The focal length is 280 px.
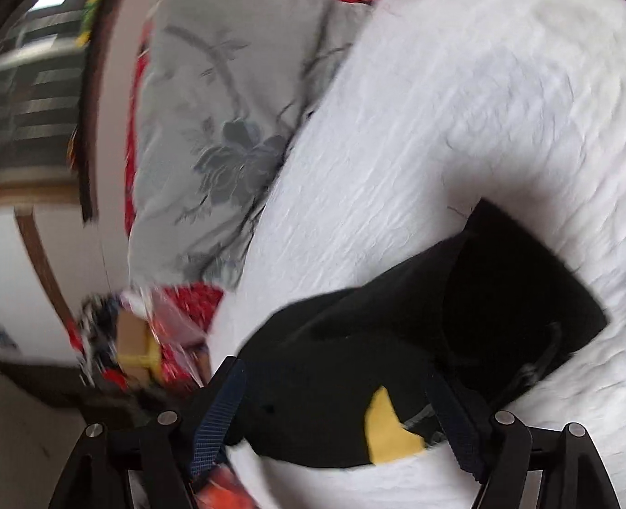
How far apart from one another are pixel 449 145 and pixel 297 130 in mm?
283

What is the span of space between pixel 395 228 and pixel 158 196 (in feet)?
1.239

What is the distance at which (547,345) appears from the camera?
0.098m

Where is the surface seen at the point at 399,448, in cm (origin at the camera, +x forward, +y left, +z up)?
(17.4, -6.6, -15.1)

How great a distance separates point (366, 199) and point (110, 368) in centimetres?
129.1

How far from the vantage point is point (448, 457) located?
0.141 m

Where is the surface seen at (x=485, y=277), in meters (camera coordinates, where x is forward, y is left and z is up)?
(0.135, -0.096, -0.011)

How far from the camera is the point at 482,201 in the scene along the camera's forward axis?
0.145m

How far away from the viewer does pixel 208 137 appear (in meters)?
0.349

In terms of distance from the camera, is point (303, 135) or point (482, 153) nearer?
point (482, 153)

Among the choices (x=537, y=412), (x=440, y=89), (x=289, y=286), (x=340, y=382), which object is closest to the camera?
(x=537, y=412)

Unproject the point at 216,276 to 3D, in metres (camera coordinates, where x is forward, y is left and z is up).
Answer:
(0.611, 0.219, -0.047)

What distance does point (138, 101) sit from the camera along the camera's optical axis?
11.73 inches

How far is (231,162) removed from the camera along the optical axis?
38.9 cm

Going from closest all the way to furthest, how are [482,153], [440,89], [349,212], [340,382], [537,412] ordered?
[537,412], [482,153], [440,89], [340,382], [349,212]

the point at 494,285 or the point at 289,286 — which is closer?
the point at 494,285

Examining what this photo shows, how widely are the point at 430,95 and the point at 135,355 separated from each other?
4.223 ft

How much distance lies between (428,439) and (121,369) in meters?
1.290

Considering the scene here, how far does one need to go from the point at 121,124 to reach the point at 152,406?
0.987 metres

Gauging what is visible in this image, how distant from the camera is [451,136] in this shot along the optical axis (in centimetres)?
16.6

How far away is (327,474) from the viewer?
0.851ft

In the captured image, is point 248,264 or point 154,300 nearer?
point 248,264

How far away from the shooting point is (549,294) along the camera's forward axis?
0.338 feet
